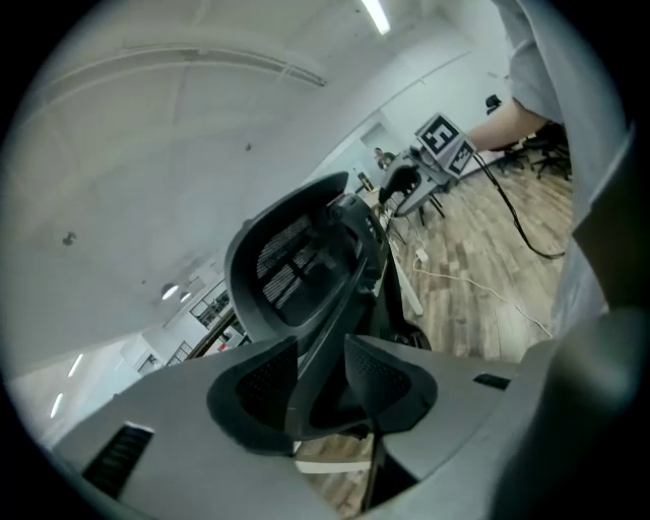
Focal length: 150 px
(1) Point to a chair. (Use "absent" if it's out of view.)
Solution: (305,264)
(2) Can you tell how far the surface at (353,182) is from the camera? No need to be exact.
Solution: roughly 3.6 meters
